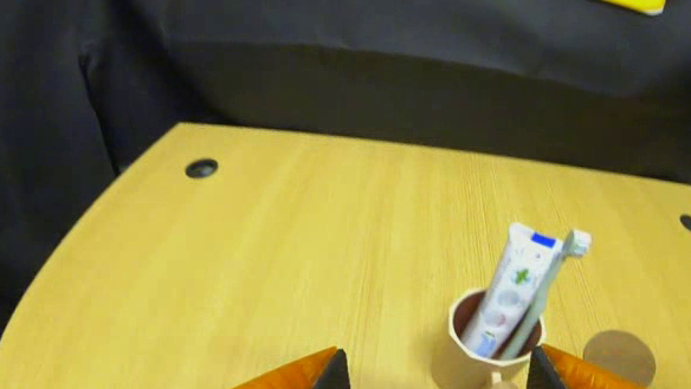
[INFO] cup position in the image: [469, 363]
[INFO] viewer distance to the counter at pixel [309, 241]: 43.1 cm
